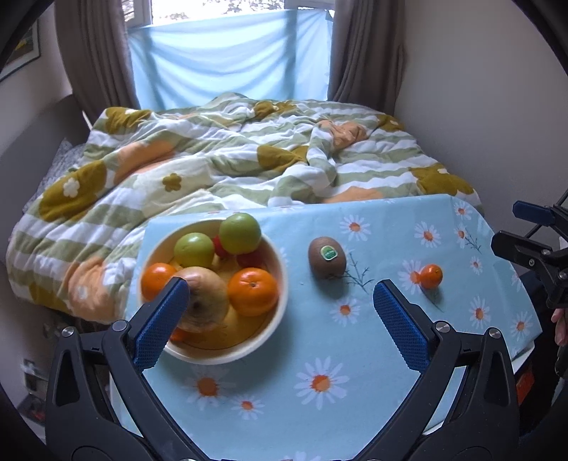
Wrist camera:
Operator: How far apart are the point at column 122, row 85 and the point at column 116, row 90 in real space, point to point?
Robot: Roughly 5.3 centimetres.
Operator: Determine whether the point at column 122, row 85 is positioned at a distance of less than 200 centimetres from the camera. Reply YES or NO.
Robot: YES.
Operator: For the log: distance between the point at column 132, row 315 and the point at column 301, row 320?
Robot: Roughly 23.6 centimetres.
